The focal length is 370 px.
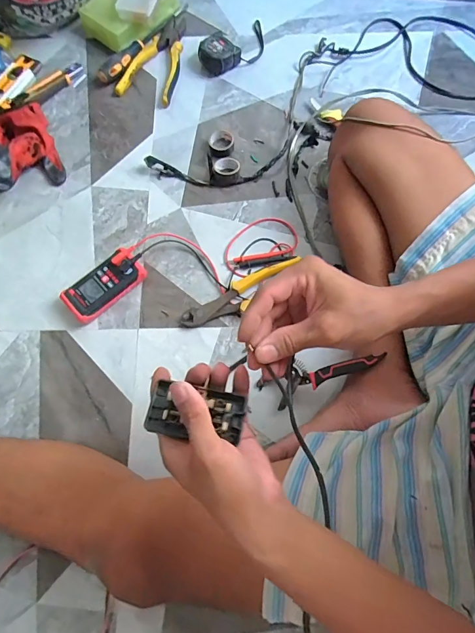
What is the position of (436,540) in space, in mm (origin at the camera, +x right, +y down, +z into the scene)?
(190, 213, 349)

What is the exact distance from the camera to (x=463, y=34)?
726 mm

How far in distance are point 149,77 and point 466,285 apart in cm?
67.0

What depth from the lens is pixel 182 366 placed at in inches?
21.23

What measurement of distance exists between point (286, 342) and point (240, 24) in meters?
0.727

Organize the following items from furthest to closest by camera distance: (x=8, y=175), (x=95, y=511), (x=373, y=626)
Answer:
(x=8, y=175), (x=95, y=511), (x=373, y=626)

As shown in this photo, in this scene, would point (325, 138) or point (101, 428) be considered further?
point (325, 138)

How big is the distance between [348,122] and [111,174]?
394 mm

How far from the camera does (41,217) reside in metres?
0.619

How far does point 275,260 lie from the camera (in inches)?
22.69

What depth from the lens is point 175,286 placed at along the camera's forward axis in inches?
22.81

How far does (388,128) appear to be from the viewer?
0.480 meters

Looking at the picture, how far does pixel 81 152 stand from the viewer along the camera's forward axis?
0.650m

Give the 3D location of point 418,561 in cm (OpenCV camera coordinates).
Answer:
(17.1, 23.0, 34.6)

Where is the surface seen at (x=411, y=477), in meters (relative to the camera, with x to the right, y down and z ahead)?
(0.176, 0.162, 0.371)

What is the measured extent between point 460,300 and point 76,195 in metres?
0.590

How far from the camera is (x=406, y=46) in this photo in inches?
27.75

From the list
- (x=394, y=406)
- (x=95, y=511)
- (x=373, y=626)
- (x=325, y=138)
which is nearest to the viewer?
(x=373, y=626)

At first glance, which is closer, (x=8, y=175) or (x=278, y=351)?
(x=278, y=351)

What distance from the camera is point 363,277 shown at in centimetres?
50.4

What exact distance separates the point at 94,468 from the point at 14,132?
573 mm

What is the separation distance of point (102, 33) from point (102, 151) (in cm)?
23.8

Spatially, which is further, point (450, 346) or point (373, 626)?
point (450, 346)
